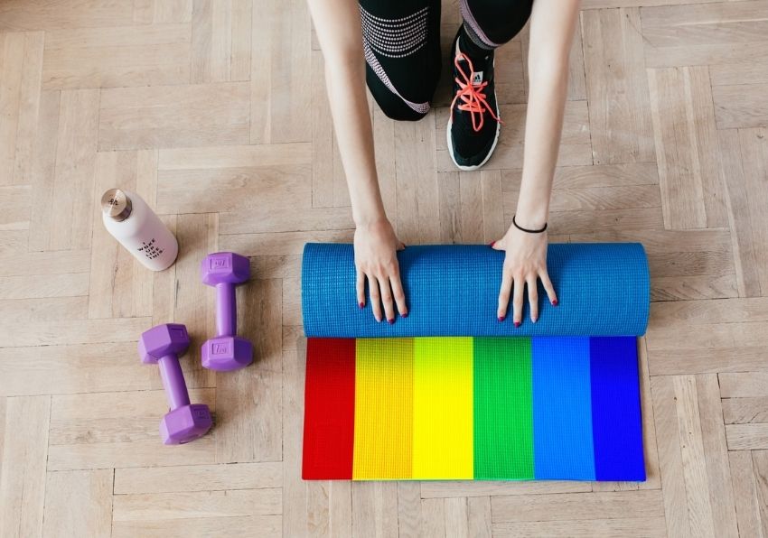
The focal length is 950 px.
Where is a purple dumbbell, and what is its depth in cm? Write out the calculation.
Position in the image: (174, 384)
Endpoints: (159, 325), (189, 440)
Size in pixels = sqrt((189 - 159)^2 + (440 - 325)^2) = 119 px
Real size ≈ 21.0 cm
Distance from the camera = focal length * real size / size in pixels = 950 * 21.0 / 119 = 167.6 cm
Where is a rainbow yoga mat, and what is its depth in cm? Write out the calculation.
Position in the image: (473, 386)
Endpoints: (305, 389), (636, 386)
Size in pixels = sqrt((636 - 305)^2 + (389 - 386)^2) = 331 px
Real size ≈ 58.7 cm
Distance from the camera = focal length * real size / size in pixels = 950 * 58.7 / 331 = 168.5 cm
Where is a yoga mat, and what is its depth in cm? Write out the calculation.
Position in the image: (475, 286)
Endpoints: (302, 294), (649, 292)
Size in pixels = sqrt((649 - 302)^2 + (294 - 292)^2) = 347 px
Real size ≈ 57.4 cm
Distance from the camera = focal length * real size / size in pixels = 950 * 57.4 / 347 = 157.1 cm
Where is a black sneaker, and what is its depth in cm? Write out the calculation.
Position in the image: (472, 111)
Endpoints: (459, 32), (472, 169)
Size in pixels = sqrt((472 - 459)^2 + (169 - 32)^2) = 138 px
Real size ≈ 25.4 cm
Distance from the camera = focal length * real size / size in pixels = 950 * 25.4 / 138 = 174.9 cm
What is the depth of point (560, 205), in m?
1.778
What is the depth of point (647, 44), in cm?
184.9
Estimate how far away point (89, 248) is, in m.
1.794
